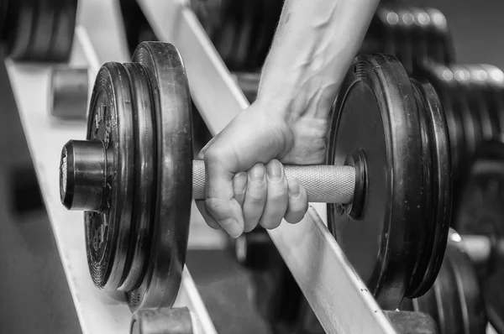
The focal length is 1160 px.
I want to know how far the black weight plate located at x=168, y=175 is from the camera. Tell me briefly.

That's 0.872 m.

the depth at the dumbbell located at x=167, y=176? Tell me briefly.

0.872 m.

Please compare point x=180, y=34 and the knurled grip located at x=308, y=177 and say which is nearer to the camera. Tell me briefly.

Pretty sure it's the knurled grip located at x=308, y=177.

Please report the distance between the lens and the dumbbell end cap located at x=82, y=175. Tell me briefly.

Its depth is about 0.900 m.

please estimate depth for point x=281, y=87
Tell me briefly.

Close to 1.005 m.

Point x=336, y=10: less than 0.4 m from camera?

No

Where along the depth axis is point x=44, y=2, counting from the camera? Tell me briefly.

1.253 m from the camera.

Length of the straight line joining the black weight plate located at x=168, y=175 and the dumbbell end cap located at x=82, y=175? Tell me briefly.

0.074 m

